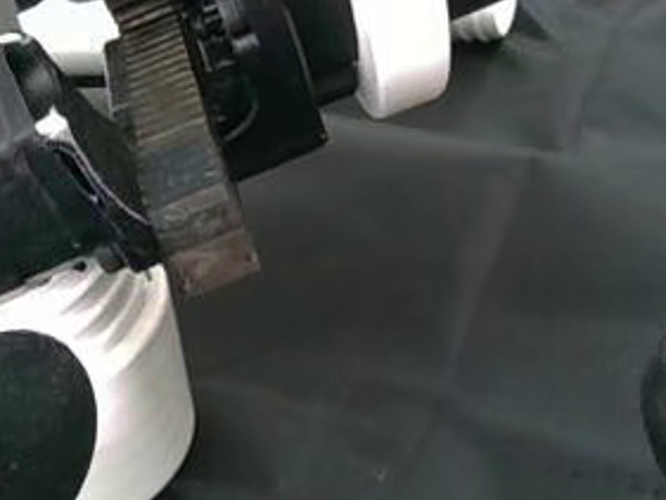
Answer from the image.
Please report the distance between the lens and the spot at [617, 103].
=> From the viewpoint of this photo, the spot at [617, 103] is 311 mm away.
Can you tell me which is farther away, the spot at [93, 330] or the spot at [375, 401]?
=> Of the spot at [93, 330] and the spot at [375, 401], the one farther from the camera is the spot at [375, 401].
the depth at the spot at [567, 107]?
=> The spot at [567, 107] appears at a camera distance of 311 mm.
